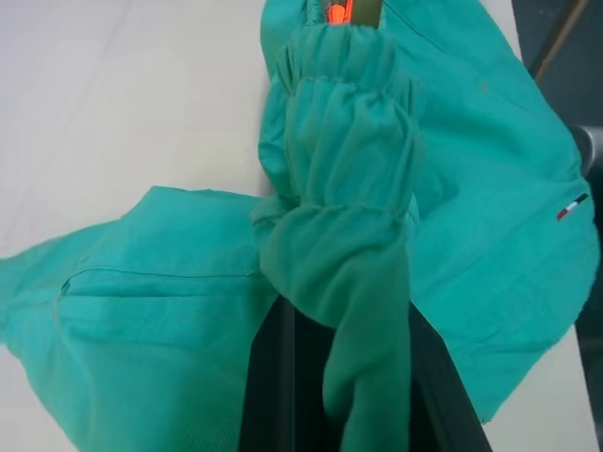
* **pixel [84, 267] vs pixel [345, 229] closest:** pixel [345, 229]
* **pixel [319, 306] vs pixel [136, 282] closest:** pixel [319, 306]
* **pixel [43, 395] vs pixel [340, 201] closest:** pixel [340, 201]
* **camera range to pixel [116, 63] (cm):** 34.2
* **pixel [136, 282] / pixel [319, 306] distance (cm):** 11.0
